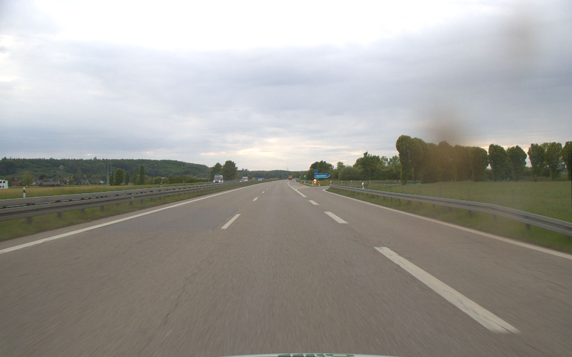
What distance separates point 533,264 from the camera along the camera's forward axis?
8.69 metres

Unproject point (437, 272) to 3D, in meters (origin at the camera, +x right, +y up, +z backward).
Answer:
(2.42, -1.53, -7.95)

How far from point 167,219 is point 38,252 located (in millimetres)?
7912

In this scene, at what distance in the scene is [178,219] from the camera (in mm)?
17805

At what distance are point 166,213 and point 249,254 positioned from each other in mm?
12180

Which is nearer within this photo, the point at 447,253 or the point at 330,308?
the point at 330,308

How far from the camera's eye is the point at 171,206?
25443 mm

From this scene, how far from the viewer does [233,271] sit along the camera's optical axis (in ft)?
26.1

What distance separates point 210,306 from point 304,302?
1.15m

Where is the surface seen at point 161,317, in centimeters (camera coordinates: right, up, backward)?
(-142, -149, -530)

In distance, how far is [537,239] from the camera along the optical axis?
12.1 m

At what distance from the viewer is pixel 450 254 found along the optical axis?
9.89 meters

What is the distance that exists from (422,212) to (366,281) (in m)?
14.8

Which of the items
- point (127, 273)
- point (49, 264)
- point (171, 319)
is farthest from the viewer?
point (49, 264)

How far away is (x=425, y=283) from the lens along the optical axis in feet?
23.2

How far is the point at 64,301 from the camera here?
19.5 ft

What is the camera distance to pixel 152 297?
6.24 m

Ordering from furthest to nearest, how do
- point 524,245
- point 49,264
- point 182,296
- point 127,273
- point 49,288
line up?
1. point 524,245
2. point 49,264
3. point 127,273
4. point 49,288
5. point 182,296

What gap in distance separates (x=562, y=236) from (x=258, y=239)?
7.24m

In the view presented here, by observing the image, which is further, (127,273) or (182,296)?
(127,273)

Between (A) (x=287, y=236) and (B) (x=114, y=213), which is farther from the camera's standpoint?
(B) (x=114, y=213)

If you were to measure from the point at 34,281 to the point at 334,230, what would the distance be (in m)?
8.90

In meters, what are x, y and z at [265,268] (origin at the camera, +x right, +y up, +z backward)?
(-0.43, -1.52, -8.26)
